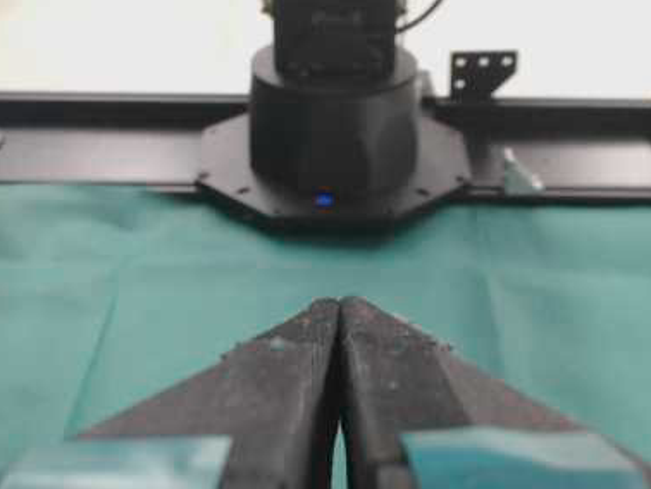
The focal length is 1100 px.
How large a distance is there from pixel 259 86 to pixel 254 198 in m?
0.078

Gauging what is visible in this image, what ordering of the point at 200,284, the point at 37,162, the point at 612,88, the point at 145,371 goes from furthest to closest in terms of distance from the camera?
the point at 612,88 → the point at 37,162 → the point at 200,284 → the point at 145,371

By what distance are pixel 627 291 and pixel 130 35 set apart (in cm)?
237.1

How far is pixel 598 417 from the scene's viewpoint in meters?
0.142

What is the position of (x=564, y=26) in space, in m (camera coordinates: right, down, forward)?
(0.631, -0.576, 2.927)

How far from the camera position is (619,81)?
2.604 m

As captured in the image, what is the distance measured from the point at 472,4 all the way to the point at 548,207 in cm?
239.0

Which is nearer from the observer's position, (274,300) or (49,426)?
(49,426)

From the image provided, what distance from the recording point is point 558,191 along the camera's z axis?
0.793 meters

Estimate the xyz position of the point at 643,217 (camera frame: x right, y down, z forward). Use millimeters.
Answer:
(225, -19, 779)

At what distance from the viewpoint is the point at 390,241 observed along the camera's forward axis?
750 mm

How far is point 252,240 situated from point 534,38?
2.242 metres

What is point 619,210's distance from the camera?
0.788m

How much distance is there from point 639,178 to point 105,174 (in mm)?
410

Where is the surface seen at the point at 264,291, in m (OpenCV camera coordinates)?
(-0.039, 0.030, 0.696)

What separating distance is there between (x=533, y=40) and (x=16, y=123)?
2.105 m

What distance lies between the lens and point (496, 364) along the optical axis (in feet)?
2.085

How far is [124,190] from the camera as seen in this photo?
0.794 m

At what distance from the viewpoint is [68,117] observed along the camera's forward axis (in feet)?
3.066

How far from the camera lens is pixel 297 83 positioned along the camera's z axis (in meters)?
0.751

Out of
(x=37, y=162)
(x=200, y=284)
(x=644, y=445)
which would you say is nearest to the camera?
(x=644, y=445)

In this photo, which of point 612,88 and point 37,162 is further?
point 612,88

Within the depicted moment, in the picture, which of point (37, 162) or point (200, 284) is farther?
point (37, 162)
